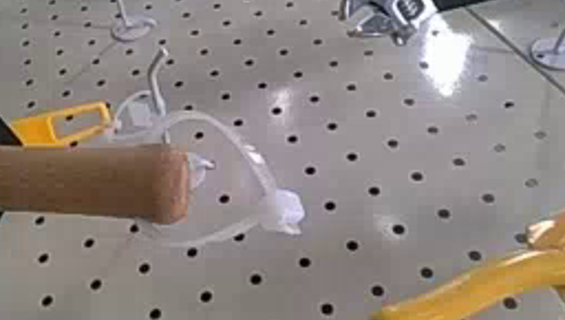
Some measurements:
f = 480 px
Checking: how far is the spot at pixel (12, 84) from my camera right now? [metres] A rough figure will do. About 0.37 m.
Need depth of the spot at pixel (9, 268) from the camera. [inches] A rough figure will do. About 10 in.
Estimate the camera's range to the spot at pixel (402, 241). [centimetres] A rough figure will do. About 28 cm.
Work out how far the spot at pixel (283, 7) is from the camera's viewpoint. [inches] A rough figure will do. About 17 in.
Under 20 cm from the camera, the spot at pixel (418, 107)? No.
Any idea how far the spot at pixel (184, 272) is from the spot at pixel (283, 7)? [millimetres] About 257 mm.
